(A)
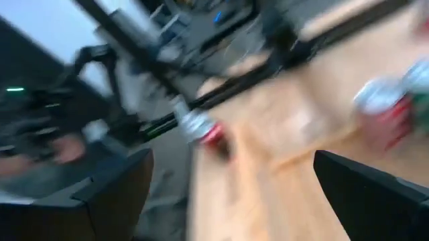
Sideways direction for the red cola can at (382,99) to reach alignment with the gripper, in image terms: left.
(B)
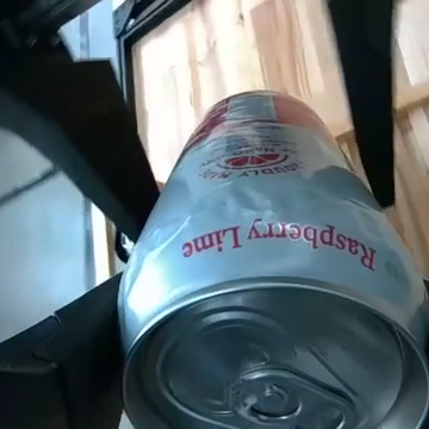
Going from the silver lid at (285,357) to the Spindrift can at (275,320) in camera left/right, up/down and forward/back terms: 0.2cm left, 0.8cm up and 0.4cm back.
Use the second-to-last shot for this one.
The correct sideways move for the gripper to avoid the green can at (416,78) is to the left.
